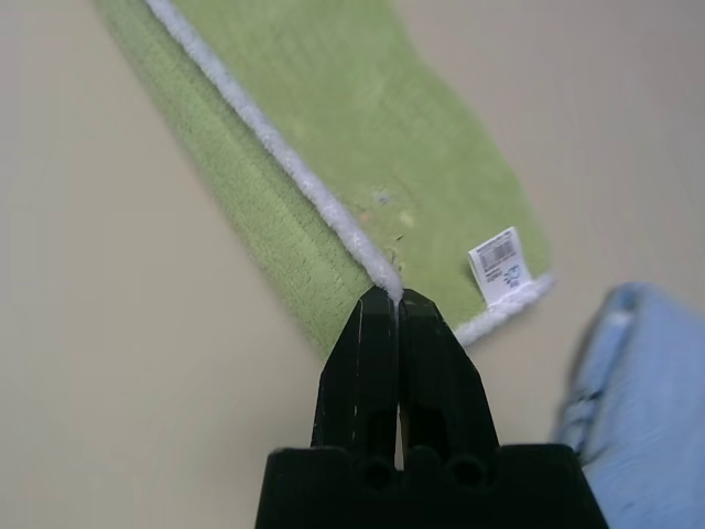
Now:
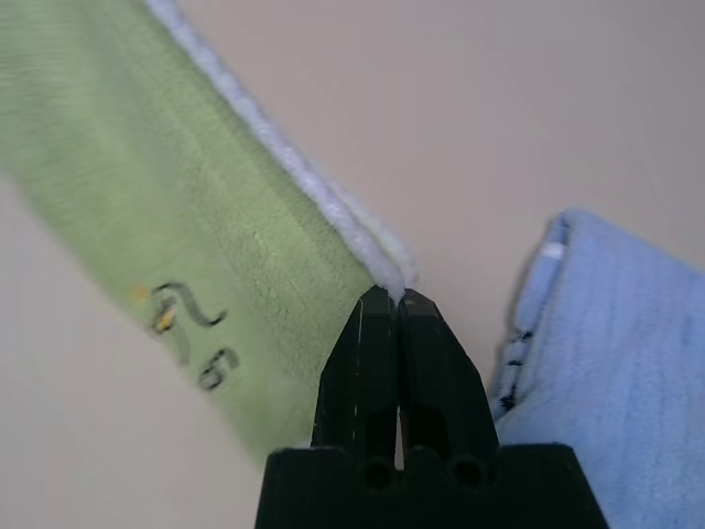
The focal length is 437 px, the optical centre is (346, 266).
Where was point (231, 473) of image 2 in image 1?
hidden
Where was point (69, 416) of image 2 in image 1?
[158, 407]
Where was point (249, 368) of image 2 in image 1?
hidden
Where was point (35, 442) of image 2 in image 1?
[126, 427]
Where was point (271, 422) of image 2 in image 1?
hidden
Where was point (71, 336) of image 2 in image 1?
[167, 334]
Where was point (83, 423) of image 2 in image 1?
[169, 417]
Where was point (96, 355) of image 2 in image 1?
[187, 354]
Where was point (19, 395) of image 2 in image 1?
[117, 381]
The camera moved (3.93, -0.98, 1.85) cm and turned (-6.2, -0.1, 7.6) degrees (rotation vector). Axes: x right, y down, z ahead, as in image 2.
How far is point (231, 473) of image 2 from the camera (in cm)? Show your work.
Same point in image 1: hidden, so can't triangulate
Depth ≈ 18.7 cm
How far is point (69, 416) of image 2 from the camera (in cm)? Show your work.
Same point in image 1: (158, 407)
Lens distortion: small
With the camera's turn undone = (158, 407) rotated by (6.2, 0.1, -7.6) degrees = (181, 379)
Shift in x = 181 − 69 = 112 px
Pixels from centre = 181 − 346 = -165 px
Depth = (focal length × move right − pixels from centre × move ahead) / shift = (437 × 3.93 − (-165) × 1.85) / 112 = (1717.41 − (-305.25)) / 112 = 2022.66 / 112 = 18.1 cm
